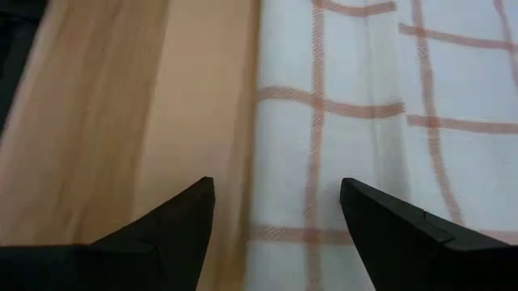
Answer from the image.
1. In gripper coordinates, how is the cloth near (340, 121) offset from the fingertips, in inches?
Right by 1.1 inches; up by 0.9 inches; forward by 0.9 inches
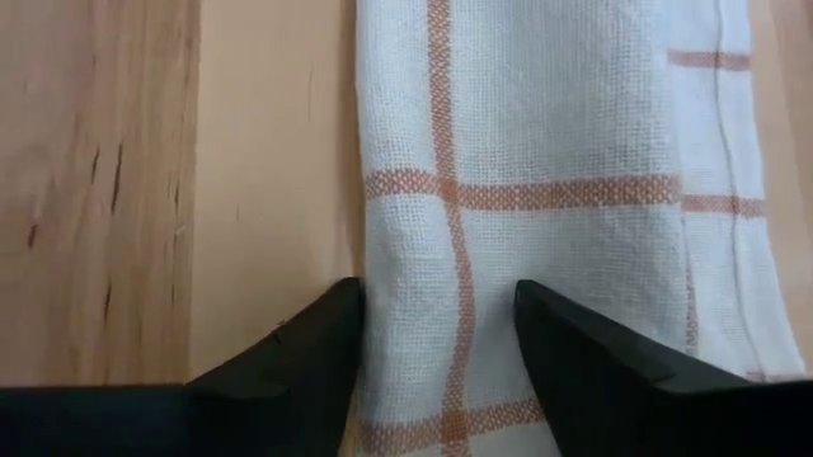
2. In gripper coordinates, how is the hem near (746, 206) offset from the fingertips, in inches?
Right by 4.0 inches; up by 0.6 inches; forward by 1.2 inches
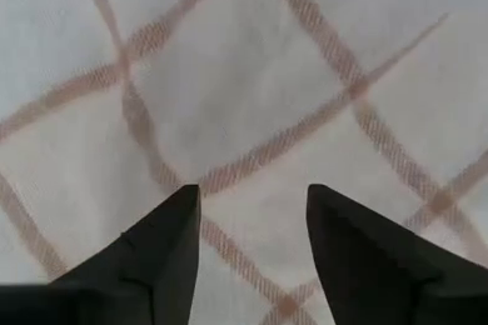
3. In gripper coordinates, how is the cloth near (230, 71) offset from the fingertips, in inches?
Left by 0.3 inches; up by 1.2 inches; forward by 1.5 inches
